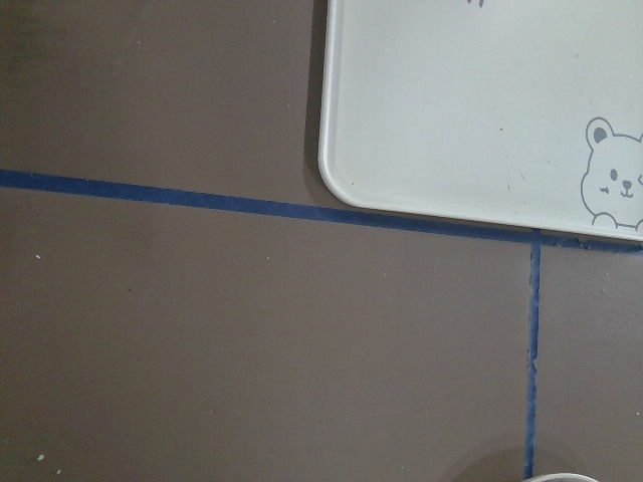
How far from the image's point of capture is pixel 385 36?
1.169 ft

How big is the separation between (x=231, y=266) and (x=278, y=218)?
4.6 cm

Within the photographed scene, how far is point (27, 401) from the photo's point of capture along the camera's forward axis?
0.267 meters

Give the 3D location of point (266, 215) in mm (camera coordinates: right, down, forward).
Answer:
(-38, -19, 320)

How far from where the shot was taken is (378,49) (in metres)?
0.354

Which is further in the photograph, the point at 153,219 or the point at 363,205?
the point at 363,205

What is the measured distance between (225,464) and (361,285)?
15.0 cm

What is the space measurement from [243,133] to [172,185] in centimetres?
6.0

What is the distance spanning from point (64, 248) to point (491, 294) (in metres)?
0.311

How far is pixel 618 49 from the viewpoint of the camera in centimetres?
44.3

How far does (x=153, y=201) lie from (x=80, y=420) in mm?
137

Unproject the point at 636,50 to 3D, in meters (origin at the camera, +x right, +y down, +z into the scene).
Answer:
(0.306, -0.188, 0.451)

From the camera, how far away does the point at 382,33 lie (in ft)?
1.167

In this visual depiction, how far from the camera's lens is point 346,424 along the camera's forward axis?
331 millimetres

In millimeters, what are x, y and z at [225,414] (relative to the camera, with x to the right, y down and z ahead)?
(-63, 111, 304)

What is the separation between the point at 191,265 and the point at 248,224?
0.046 m

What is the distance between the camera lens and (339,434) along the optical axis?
12.96 inches

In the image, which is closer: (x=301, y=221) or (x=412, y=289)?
(x=301, y=221)

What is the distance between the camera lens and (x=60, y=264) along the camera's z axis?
0.276m

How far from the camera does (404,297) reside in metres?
0.353

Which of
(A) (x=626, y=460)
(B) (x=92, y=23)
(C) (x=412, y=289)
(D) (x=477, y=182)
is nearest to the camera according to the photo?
(B) (x=92, y=23)

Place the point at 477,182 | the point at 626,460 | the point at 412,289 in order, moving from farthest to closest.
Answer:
the point at 626,460 > the point at 477,182 > the point at 412,289

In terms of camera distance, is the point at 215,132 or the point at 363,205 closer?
the point at 215,132
